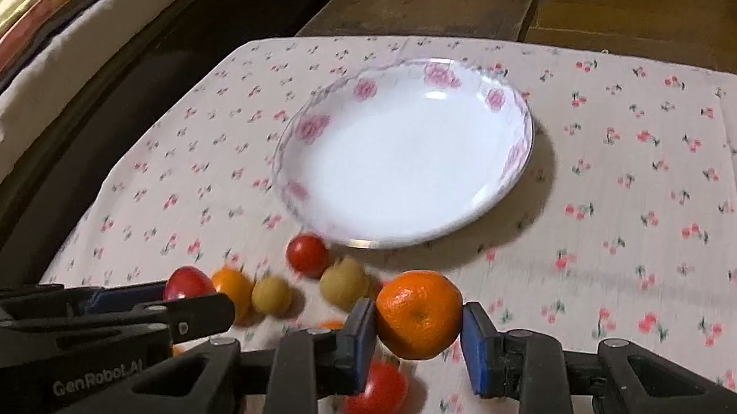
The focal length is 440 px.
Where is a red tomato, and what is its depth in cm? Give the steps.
Location: (308, 255)
Edges: (296, 271), (319, 239)
Size in the image = √((319 - 296)² + (271 - 239)²) = 39 px
Real size ≈ 2.6 cm
Distance = focal length × real size / size in the image = 440 × 2.6 / 39 = 29.3 cm
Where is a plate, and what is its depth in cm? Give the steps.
Location: (400, 153)
Edges: (273, 182), (533, 125)
Size in the image = √((533 - 273)² + (182 - 125)²) = 266 px
Real size ≈ 18.3 cm
Distance = focal length × real size / size in the image = 440 × 18.3 / 266 = 30.3 cm
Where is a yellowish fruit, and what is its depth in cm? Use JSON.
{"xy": [271, 295], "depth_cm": 26.1}
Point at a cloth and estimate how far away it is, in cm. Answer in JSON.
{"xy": [641, 226], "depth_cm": 26.1}
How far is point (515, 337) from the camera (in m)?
0.102
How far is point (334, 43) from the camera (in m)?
0.468
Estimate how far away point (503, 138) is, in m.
0.309
